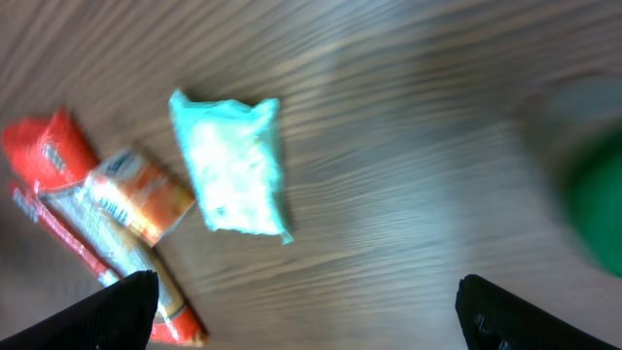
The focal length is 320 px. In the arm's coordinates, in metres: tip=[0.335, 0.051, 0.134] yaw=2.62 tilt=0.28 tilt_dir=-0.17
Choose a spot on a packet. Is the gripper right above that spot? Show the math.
Packet: pixel (52, 159)
Spot straight below the gripper: (364, 124)
Offset right in the image ≈ -0.265 m
Offset up in the image ≈ -0.050 m
Image right, in the arm's axes = (cos(yaw), sin(yaw)) = (cos(2.62), sin(2.62)) = (-0.867, 0.498)
Image up, in the arm's axes = (-sin(yaw), cos(yaw)) = (-0.498, -0.867)
Move = offset right × image right + offset up × image up = -0.265 × (-0.867, 0.498) + (-0.050) × (-0.498, -0.867) = (0.255, -0.089) m
New position = tip + move = (0.335, 0.051) + (0.255, -0.089) = (0.590, -0.038) m
Distance to move = √(0.255² + (-0.089)²) = 0.270 m
Lined up (within 0.02 m)? 0.270 ≥ 0.02, so no
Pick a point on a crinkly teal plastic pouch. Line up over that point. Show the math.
Crinkly teal plastic pouch: pixel (225, 130)
Spot straight below the gripper: (364, 124)
Offset right in the image ≈ -0.089 m
Offset up in the image ≈ -0.004 m
Image right, in the arm's axes = (cos(yaw), sin(yaw)) = (cos(2.62), sin(2.62)) = (-0.867, 0.498)
Image up, in the arm's axes = (-sin(yaw), cos(yaw)) = (-0.498, -0.867)
Move = offset right × image right + offset up × image up = -0.089 × (-0.867, 0.498) + (-0.004) × (-0.498, -0.867) = (0.079, -0.041) m
New position = tip + move = (0.335, 0.051) + (0.079, -0.041) = (0.414, 0.010) m
Distance to move = √(0.079² + (-0.041)²) = 0.089 m
Lined up before moving (within 0.02 m)? 0.089 ≥ 0.02, so no
